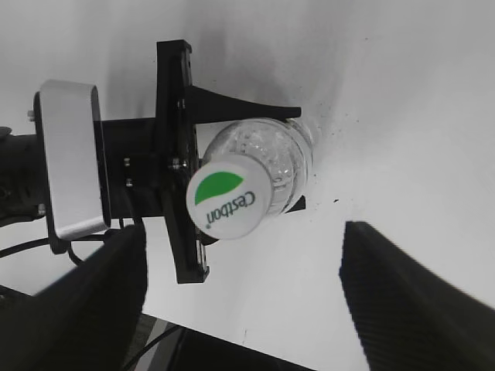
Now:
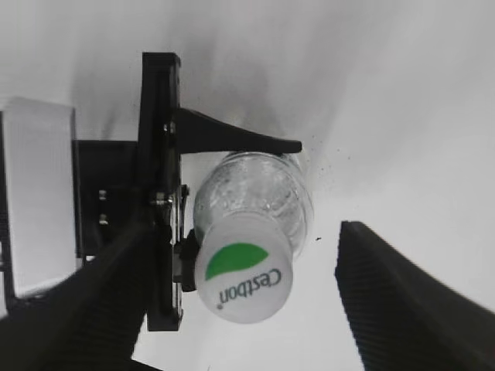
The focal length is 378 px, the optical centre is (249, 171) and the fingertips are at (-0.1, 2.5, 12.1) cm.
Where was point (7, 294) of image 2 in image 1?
[50, 235]
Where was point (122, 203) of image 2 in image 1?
[143, 168]
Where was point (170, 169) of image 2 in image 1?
[185, 140]
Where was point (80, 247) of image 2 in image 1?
[108, 207]
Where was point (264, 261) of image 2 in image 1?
[240, 185]
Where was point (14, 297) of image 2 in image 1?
[55, 236]
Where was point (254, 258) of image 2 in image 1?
[232, 183]
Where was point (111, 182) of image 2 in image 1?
[133, 150]
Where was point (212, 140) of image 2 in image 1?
[217, 110]
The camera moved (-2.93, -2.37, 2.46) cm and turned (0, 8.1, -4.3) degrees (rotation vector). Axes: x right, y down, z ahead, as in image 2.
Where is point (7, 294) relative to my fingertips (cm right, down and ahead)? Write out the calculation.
Match in image 1: (50, 235)
Lens distortion: small
Without the rotation = (50, 235) rotated by (0, -8.1, 4.3) degrees = (-29, 222)
Parallax in y = 222 − 294 = -72 px
Pixels from centre = 222 − 171 = 51 px
Depth = (focal length × move down − pixels from centre × move ahead) ÷ parallax = (378 × (-2.37) − 51 × 2.46) ÷ (-72) = (-895.86 − 125.46) ÷ (-72) = -1021.32 ÷ (-72) = 14.2 cm
Right of the camera = (x − centre x) × depth ÷ focal length = (7 − 249) × 14.2 ÷ 378 = -9.1 cm
Down from the camera = (y − centre y) × depth ÷ focal length = (294 − 171) × 14.2 ÷ 378 = 4.6 cm
From the fingertips = (right, down, depth) − fingertips = (-9.1, 4.6, 14.2) − (-0.1, 2.5, 12.1) = (-9.0, 2.1, 2.1) cm
Is that point where the fingertips would close? no
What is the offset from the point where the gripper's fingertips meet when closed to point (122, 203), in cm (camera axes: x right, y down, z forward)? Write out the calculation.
Match in image 1: (143, 168)
Lens distortion: small
Without the rotation = (143, 168) rotated by (0, -8.1, 4.3) degrees = (83, 157)
Parallax in y = 157 − 203 = -46 px
Pixels from centre = 157 − 171 = -14 px
Depth = (focal length × move down − pixels from centre × move ahead) ÷ parallax = (378 × (-2.37) − (-14) × 2.46) ÷ (-46) = (-895.86 − (-34.44)) ÷ (-46) = -861.42 ÷ (-46) = 18.7 cm
Right of the camera = (x − centre x) × depth ÷ focal length = (122 − 249) × 18.7 ÷ 378 = -6.3 cm
Down from the camera = (y − centre y) × depth ÷ focal length = (203 − 171) × 18.7 ÷ 378 = 1.6 cm
From the fingertips = (right, down, depth) − fingertips = (-6.3, 1.6, 18.7) − (-0.1, 2.5, 12.1) = (-6.2, -0.9, 6.6) cm
Is that point where the fingertips would close? no
